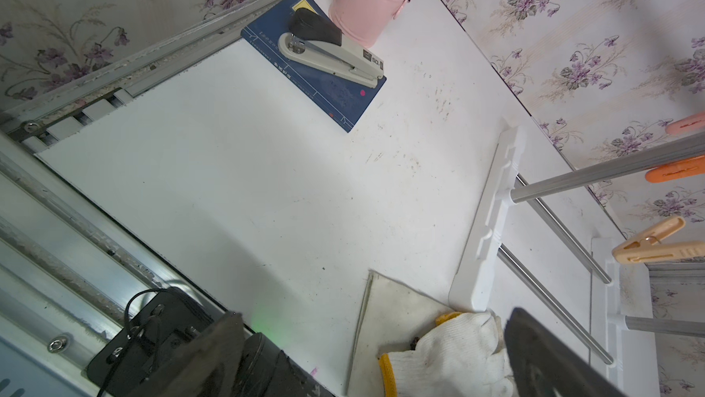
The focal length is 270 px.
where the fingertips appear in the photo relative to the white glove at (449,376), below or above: Above
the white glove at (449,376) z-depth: 31.3 centimeters
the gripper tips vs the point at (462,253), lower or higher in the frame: Lower
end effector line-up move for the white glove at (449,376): Right 8.8 centimeters / down 25.3 centimeters
